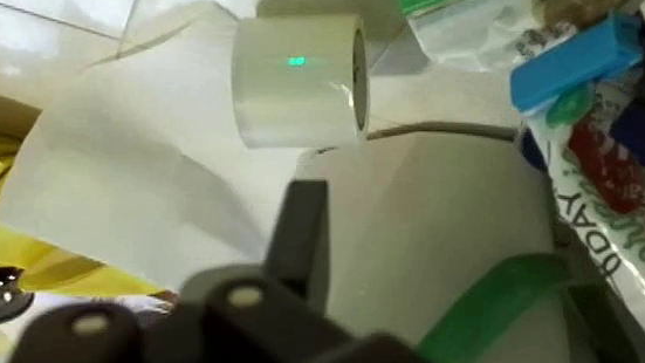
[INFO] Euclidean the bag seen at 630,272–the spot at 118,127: 28.3 centimetres
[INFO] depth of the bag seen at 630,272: 24.7 centimetres
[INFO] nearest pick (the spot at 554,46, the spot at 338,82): the spot at 554,46
